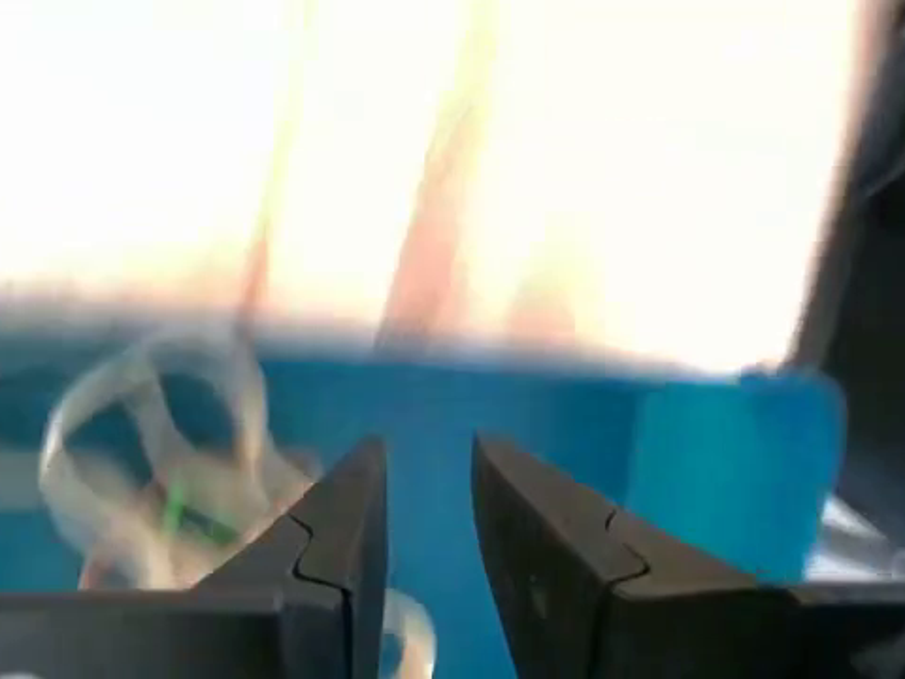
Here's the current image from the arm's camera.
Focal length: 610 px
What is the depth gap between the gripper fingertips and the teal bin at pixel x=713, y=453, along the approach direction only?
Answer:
9.2 cm
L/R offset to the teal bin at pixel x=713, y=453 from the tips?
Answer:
11.1 cm to the right
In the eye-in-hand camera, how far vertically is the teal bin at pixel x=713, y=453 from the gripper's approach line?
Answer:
5.4 cm down
